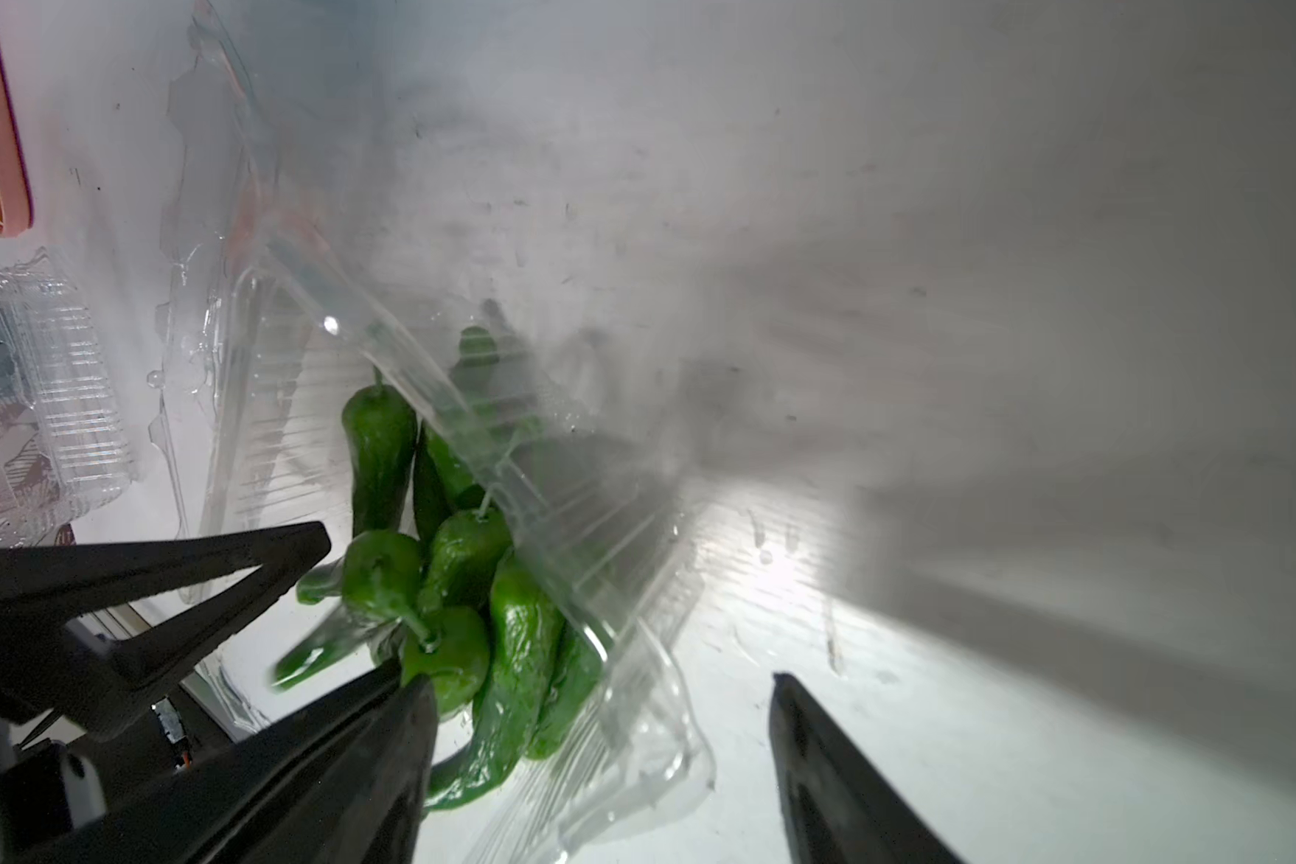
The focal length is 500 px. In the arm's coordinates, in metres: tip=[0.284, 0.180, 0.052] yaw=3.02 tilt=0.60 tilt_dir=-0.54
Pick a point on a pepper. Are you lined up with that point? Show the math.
Pepper: at (526, 616)
Spot straight below the gripper: (693, 591)
Gap right in the picture ≈ -0.026 m
Gap up in the picture ≈ 0.005 m, ignoring height (the point only appears below the landing spot because of the viewpoint)
Picture right, in the arm's axes = (cos(yaw), sin(yaw)) = (cos(3.02), sin(3.02)) = (-0.993, 0.121)
Picture up, in the arm's axes = (-sin(yaw), cos(yaw)) = (-0.121, -0.993)
Move = gap right × picture right + gap up × picture up = -0.026 × (-0.993, 0.121) + 0.005 × (-0.121, -0.993) = (0.025, -0.008) m
Goal = tip + move = (0.284, 0.180) + (0.025, -0.008) = (0.309, 0.172) m
Distance to move = √(0.025² + (-0.008)²) = 0.026 m
Lined up (within 0.02 m)? 0.026 ≥ 0.02, so no
